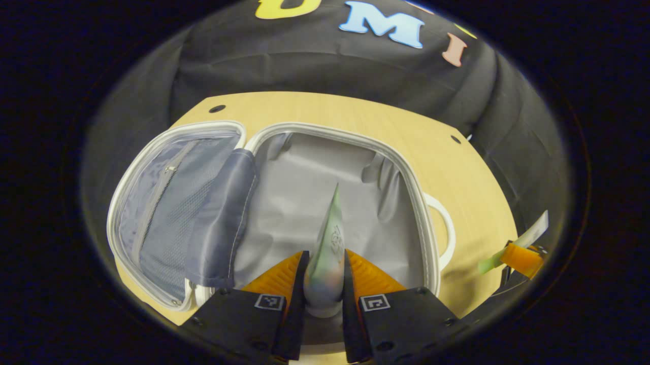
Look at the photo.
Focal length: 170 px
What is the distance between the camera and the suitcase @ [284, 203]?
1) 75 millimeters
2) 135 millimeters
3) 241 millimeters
3) 241 millimeters
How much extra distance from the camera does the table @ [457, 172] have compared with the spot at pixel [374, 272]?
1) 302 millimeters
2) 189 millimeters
1) 302 millimeters
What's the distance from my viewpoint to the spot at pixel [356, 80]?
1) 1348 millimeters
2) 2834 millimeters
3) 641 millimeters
3) 641 millimeters
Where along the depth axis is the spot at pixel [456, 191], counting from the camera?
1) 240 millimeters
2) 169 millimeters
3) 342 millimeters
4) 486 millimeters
3) 342 millimeters
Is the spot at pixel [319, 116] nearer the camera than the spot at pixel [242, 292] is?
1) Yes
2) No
2) No
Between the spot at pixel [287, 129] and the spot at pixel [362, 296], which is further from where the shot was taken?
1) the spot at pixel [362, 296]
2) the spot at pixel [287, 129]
2) the spot at pixel [287, 129]
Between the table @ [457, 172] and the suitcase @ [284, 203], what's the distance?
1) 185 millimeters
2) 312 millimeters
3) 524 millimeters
3) 524 millimeters
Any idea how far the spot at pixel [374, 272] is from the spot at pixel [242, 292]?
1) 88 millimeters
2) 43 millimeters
1) 88 millimeters
